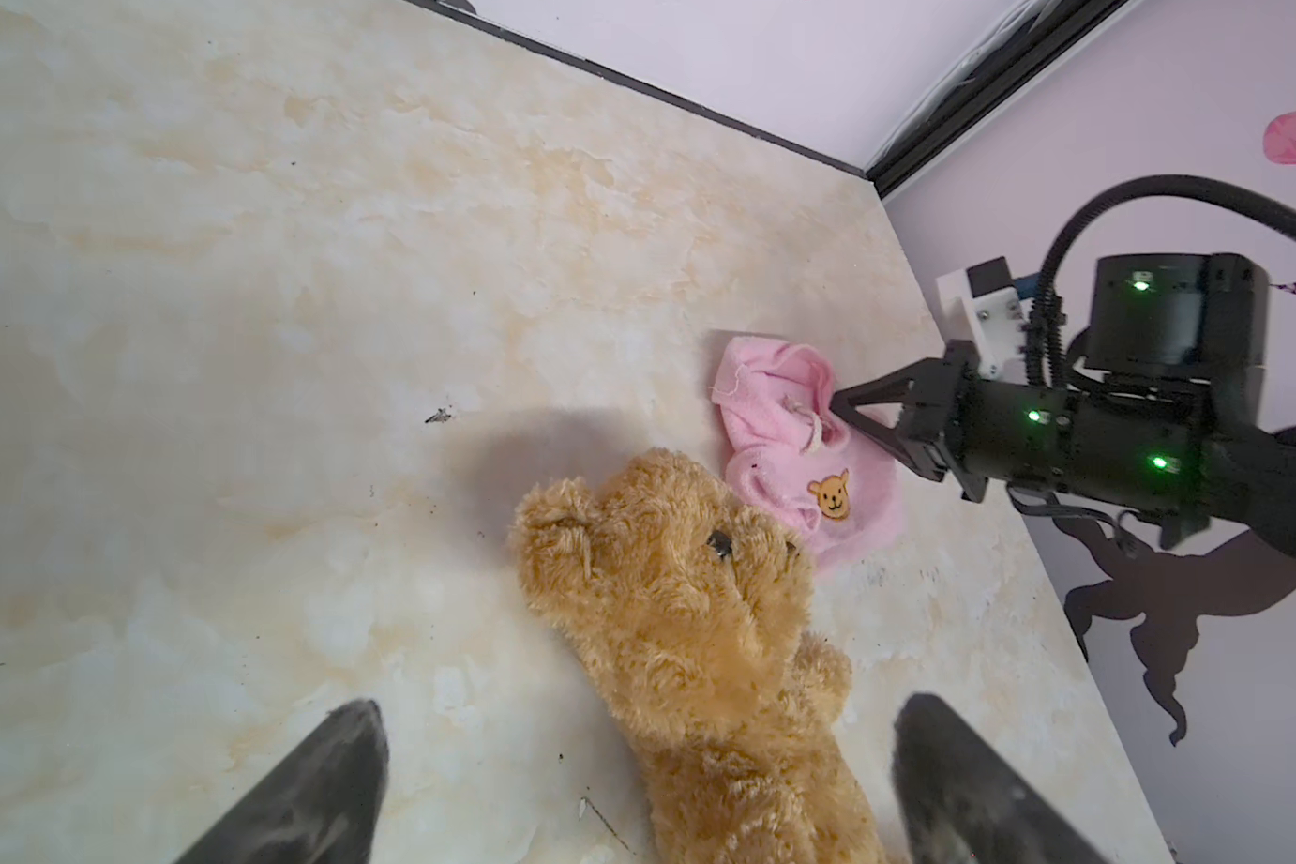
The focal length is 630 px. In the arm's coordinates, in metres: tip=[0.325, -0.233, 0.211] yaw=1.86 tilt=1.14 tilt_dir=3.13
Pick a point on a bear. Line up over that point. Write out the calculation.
Bear: pixel (697, 652)
Going straight down, the gripper lands at: (340, 800)
Offset right in the image ~ 0.106 m
Offset up in the image ~ 0.044 m
Image right, in the arm's axes = (cos(yaw), sin(yaw)) = (cos(1.86), sin(1.86)) = (-0.285, 0.958)
Image up, in the arm's axes = (-sin(yaw), cos(yaw)) = (-0.958, -0.285)
Move = offset right * image right + offset up * image up = 0.106 * (-0.285, 0.958) + 0.044 * (-0.958, -0.285) = (-0.072, 0.089) m
Goal = tip + move = (0.325, -0.233) + (-0.072, 0.089) = (0.253, -0.144) m
Distance to move = sqrt((-0.072)**2 + 0.089**2) = 0.114 m
Lined up before moving (within 0.02 m)? 0.114 >= 0.02, so no
